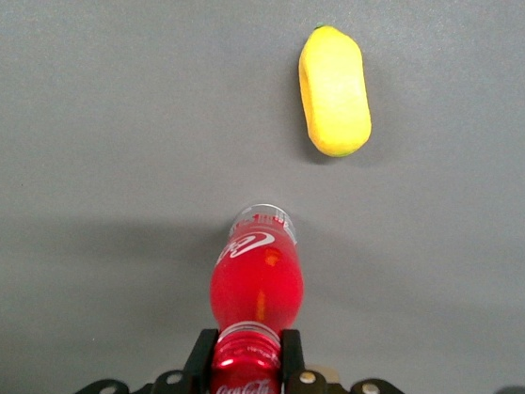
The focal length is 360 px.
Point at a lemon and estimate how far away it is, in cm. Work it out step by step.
Location: (331, 63)
Edge pixels: (324, 25), (342, 155)
Span in pixels = sqrt((342 - 324)^2 + (155 - 25)^2) = 131 px
Real span: about 8.5 cm
Distance = focal length * real span / span in pixels = 360 * 8.5 / 131 = 23.4 cm
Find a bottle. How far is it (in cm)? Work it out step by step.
Location: (256, 279)
Edge pixels: (213, 310), (297, 310)
Span in pixels = 297 - 213 = 84 px
Real span: about 4.1 cm
Distance = focal length * real span / span in pixels = 360 * 4.1 / 84 = 17.6 cm
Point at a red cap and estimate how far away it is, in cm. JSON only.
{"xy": [246, 387], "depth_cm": 12.2}
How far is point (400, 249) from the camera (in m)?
0.31
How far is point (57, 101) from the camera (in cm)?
27.3
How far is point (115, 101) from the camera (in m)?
0.27
